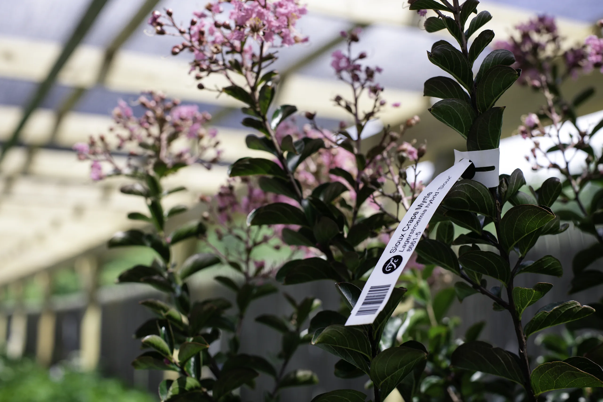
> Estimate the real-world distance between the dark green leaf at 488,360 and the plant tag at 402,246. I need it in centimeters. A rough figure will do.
16 cm
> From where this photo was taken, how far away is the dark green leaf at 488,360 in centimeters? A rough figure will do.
63 cm
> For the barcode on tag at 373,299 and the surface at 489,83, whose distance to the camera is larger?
the surface at 489,83
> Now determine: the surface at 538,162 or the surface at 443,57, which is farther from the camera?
the surface at 538,162
